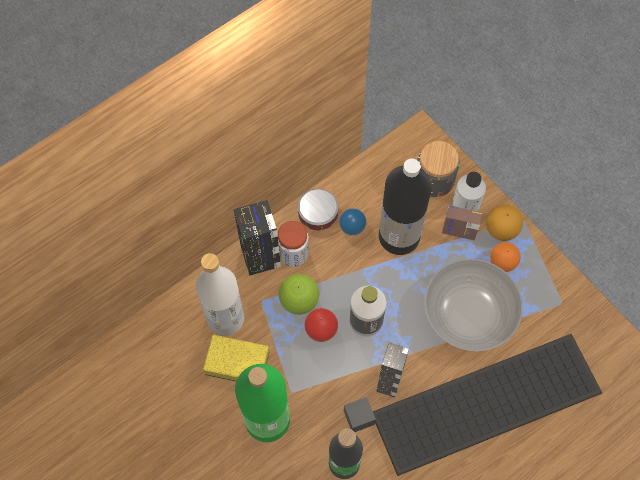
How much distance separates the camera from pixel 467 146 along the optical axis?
290.4 cm

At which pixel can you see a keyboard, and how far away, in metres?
(485,404), 1.863 metres

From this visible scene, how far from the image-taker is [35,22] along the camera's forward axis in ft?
10.139

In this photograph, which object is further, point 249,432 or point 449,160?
point 449,160

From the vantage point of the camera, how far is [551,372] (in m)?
1.888

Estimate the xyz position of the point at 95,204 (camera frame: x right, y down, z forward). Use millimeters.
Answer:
(-454, -72, 1949)

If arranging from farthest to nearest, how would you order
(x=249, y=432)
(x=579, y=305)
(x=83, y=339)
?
(x=83, y=339) → (x=579, y=305) → (x=249, y=432)

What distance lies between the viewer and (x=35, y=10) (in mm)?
3109

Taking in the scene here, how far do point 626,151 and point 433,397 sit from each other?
53.83 inches

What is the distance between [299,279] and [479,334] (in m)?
0.378

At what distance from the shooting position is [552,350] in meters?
1.906

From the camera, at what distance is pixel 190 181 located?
2.143 m

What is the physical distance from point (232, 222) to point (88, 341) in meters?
0.472

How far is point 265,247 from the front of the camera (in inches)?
74.18

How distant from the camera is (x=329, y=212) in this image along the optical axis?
6.592ft

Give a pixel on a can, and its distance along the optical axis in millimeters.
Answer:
(318,209), 2012 millimeters

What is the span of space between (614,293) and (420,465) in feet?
3.716

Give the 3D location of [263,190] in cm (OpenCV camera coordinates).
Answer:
(-14.3, -12.5, 243.9)

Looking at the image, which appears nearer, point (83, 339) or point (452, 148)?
point (452, 148)
